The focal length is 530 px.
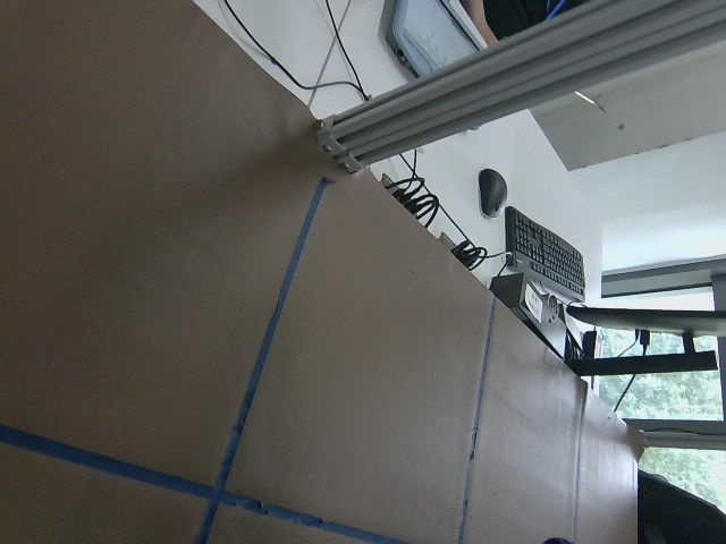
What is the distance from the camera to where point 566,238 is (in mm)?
1462

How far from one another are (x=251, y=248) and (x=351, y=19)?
1.744ft

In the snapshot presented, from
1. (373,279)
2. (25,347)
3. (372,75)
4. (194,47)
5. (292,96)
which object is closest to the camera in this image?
(25,347)

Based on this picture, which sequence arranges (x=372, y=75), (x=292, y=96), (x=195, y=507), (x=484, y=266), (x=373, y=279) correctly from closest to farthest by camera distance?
(x=195, y=507), (x=292, y=96), (x=373, y=279), (x=372, y=75), (x=484, y=266)

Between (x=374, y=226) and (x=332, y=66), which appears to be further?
(x=332, y=66)

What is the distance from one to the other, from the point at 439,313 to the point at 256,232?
0.321 meters

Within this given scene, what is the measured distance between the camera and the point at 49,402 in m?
0.354

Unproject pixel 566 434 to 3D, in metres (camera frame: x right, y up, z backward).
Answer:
(0.392, -0.309, -1.019)

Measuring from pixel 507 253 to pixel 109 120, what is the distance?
2.973 feet

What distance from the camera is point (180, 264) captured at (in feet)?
1.454

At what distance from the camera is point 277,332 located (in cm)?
51.1

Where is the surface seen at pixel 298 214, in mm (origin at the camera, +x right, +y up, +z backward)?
(-68, 64, -556)

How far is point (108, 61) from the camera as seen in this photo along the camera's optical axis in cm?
42.0

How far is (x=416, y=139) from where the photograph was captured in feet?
1.816

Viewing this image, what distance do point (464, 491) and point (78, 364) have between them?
0.538 m

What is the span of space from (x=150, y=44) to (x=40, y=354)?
271 millimetres

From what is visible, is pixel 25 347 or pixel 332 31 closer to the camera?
pixel 25 347

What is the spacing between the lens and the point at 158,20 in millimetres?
460

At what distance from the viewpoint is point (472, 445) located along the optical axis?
0.751 meters

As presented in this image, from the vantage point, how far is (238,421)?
0.464 metres

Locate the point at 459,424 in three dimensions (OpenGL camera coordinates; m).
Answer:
(0.134, -0.209, -0.736)

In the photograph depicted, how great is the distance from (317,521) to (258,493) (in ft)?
0.271

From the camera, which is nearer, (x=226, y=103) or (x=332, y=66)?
(x=226, y=103)
